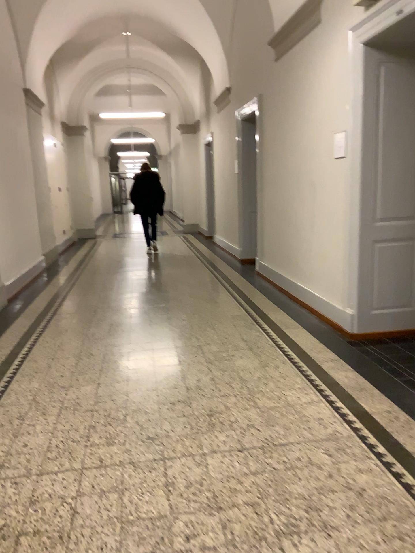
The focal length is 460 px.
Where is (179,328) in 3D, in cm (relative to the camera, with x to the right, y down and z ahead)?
(-26, 55, 433)

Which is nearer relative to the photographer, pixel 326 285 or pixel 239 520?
pixel 239 520

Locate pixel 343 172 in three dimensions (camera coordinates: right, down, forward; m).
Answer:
(1.14, -0.81, 3.83)

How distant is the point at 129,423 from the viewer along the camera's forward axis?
2646mm

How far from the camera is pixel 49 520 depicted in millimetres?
1890

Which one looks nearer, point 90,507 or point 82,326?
point 90,507

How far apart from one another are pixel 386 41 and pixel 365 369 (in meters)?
2.43

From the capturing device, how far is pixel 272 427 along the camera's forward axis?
2.55 m

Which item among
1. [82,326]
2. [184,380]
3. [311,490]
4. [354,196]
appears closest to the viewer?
[311,490]

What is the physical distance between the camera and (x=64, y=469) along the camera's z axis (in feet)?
7.33

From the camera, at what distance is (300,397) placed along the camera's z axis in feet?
9.48

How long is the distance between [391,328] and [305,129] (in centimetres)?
211

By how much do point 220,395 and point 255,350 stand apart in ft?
2.77

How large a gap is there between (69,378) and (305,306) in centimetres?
256

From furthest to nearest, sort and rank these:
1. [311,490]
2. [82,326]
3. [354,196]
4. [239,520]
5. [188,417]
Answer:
[82,326] > [354,196] > [188,417] > [311,490] > [239,520]

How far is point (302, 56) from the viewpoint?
4574 mm

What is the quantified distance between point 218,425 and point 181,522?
2.51ft

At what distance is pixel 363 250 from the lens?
377cm

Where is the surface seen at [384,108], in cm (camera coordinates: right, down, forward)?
(140, -128, 362)

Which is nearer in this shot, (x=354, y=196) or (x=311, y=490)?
(x=311, y=490)

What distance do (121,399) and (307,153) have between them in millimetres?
3015

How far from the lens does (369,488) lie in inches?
79.7

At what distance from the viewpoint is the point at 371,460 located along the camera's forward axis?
7.30 ft
